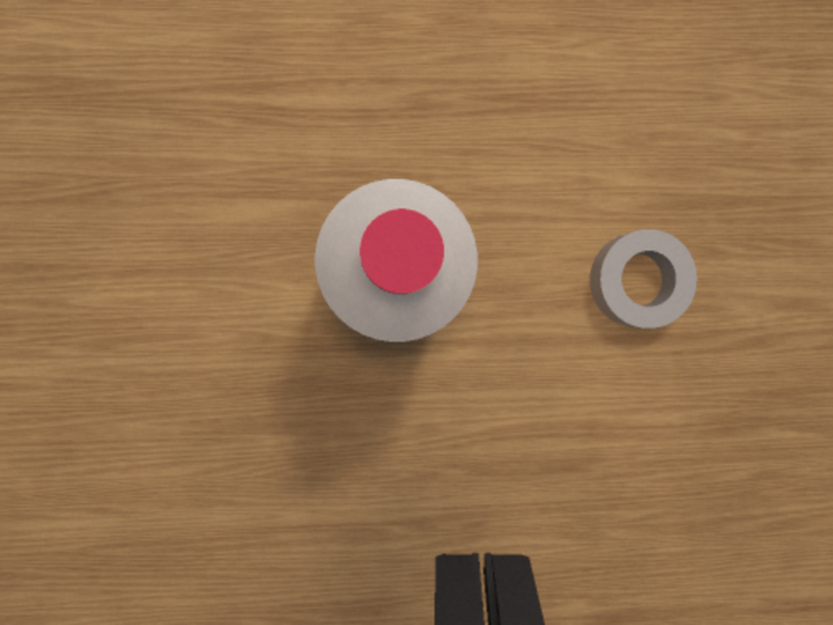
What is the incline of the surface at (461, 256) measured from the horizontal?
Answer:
~55 degrees.
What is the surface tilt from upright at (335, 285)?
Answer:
~35 degrees.
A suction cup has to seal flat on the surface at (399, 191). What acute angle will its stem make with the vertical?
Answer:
~55 degrees.
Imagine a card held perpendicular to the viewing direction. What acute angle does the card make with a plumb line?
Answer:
~86 degrees.
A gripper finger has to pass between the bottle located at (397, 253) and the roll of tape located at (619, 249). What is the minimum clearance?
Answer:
~84 millimetres.
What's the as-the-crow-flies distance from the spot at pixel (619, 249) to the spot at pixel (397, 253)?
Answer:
~188 millimetres.
